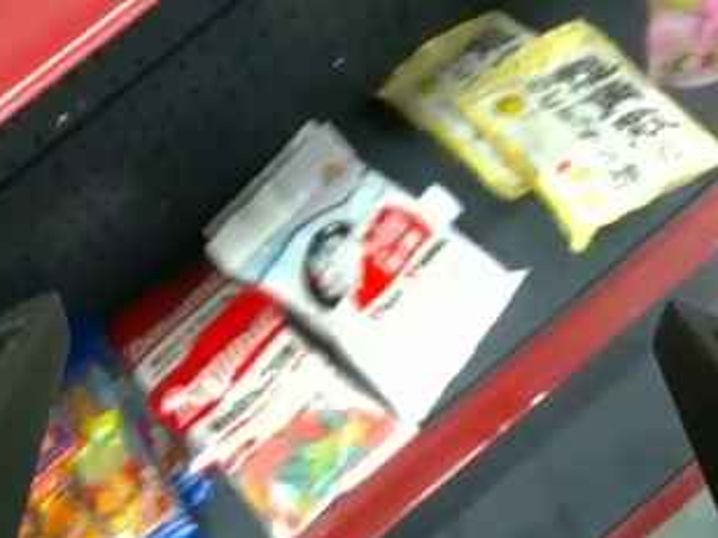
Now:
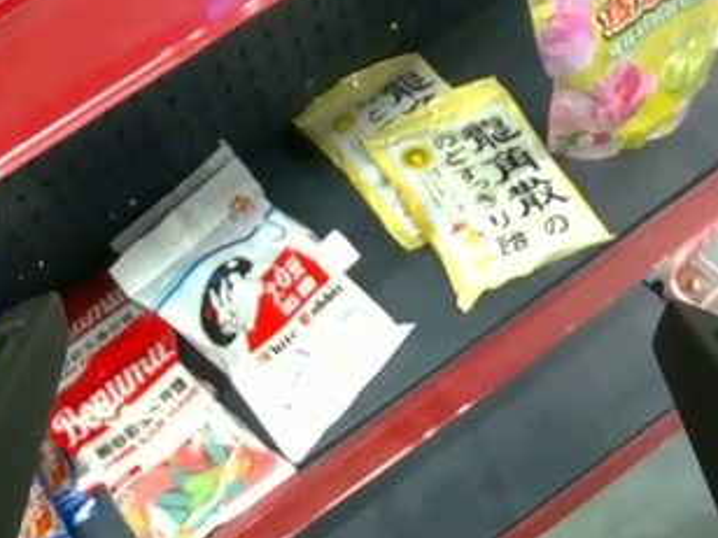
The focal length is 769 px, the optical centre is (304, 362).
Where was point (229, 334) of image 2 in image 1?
[334, 296]
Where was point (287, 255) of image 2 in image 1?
[387, 213]
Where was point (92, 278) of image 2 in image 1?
[194, 261]
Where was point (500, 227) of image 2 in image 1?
[608, 161]
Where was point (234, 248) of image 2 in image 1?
[331, 213]
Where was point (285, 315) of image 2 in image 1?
[391, 273]
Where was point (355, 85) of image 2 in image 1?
[435, 50]
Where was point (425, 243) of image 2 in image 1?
[528, 190]
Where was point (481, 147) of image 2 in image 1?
[577, 87]
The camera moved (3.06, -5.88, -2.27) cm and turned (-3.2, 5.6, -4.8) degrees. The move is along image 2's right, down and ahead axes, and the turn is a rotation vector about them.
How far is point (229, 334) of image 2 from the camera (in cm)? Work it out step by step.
Match in image 1: (334, 296)
Lens distortion: small
With the camera's turn undone = (334, 296) rotated by (3.2, -5.6, 4.8) degrees = (266, 252)
Disparity in y = 252 - 334 = -82 px
Pixels from centre = 252 - 362 = -110 px
Depth = (focal length * move down - pixels from centre * move ahead) / disparity = (769 * (-5.88) - (-110) * (-2.27)) / (-82) = (-4521.72 - 249.7) / (-82) = -4771.42 / (-82) = 58.2 cm
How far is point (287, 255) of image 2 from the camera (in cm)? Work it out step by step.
Match in image 1: (387, 213)
Lens distortion: small
With the camera's turn undone = (387, 213) rotated by (3.2, -5.6, 4.8) degrees = (326, 173)
Disparity in y = 173 - 255 = -82 px
Pixels from centre = 173 - 362 = -189 px
Depth = (focal length * move down - pixels from centre * move ahead) / disparity = (769 * (-5.88) - (-189) * (-2.27)) / (-82) = (-4521.72 - 429.03) / (-82) = -4950.75 / (-82) = 60.4 cm
